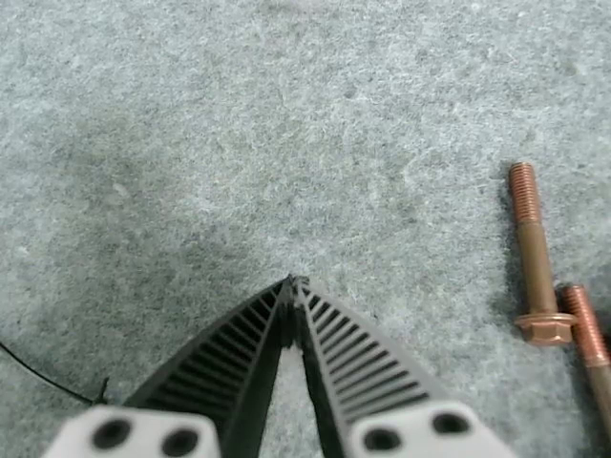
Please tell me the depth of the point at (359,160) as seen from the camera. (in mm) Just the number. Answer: 192
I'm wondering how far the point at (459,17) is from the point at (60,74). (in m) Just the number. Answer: 0.208
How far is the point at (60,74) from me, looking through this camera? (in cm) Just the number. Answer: 23.1
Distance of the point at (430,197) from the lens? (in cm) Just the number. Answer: 18.3
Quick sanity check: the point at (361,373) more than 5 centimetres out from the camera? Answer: yep
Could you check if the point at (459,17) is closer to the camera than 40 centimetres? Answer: yep
